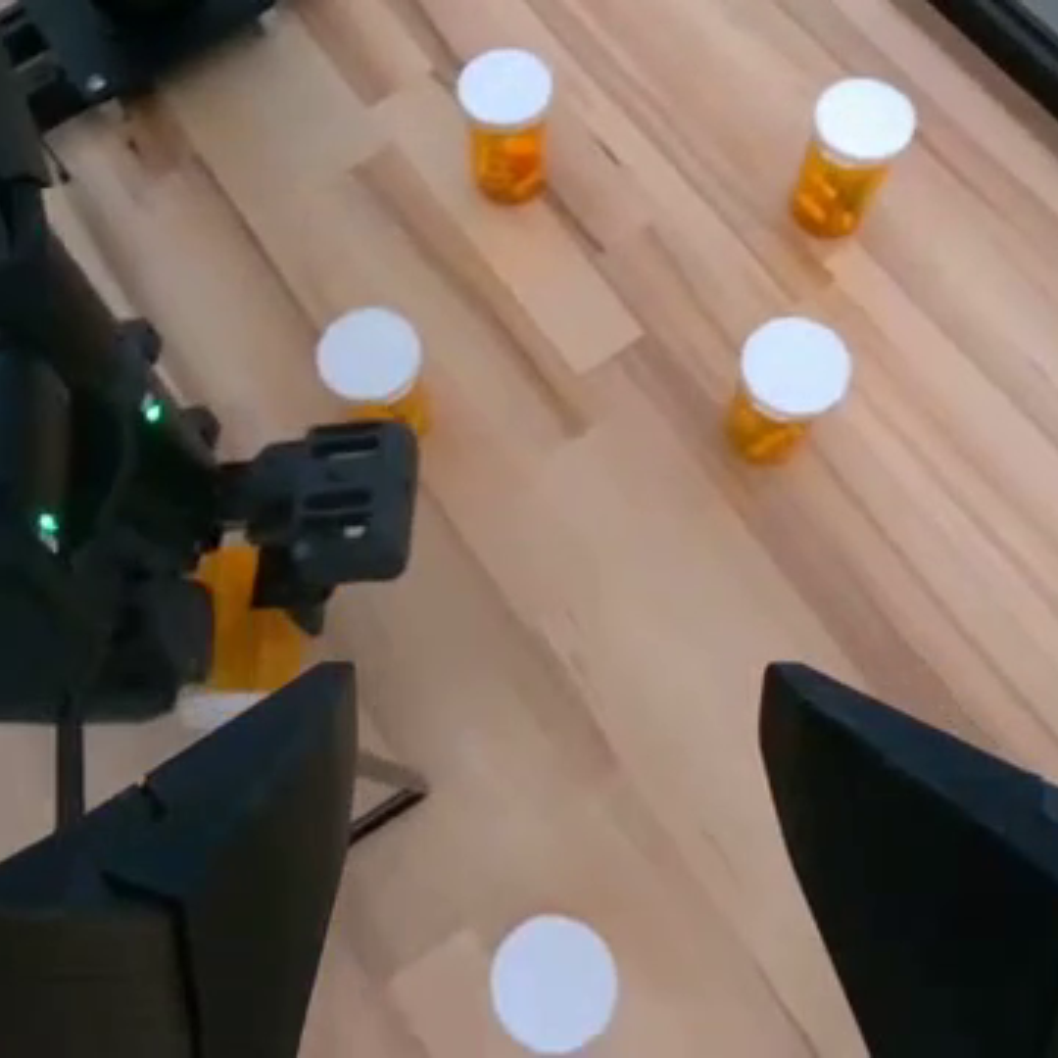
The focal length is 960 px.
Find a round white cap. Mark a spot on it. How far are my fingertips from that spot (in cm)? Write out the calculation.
Where the fingertips would meet: pixel (574, 698), depth ≈ 10.9 cm
Round white cap: pixel (365, 348), depth ≈ 41.7 cm
Ahead = object depth - fingertip depth = 41.7 - 10.9 = 30.8 cm
Right of the fingertips ≈ -6.1 cm
Down from the fingertips ≈ -10.0 cm
Distance = √(ahead² + right² + down²) = √(30.8² + (-6.1)² + (-10.0)²) = 33.0 cm
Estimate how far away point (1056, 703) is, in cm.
41.2
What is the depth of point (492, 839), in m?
0.413
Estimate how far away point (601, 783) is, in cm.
41.6
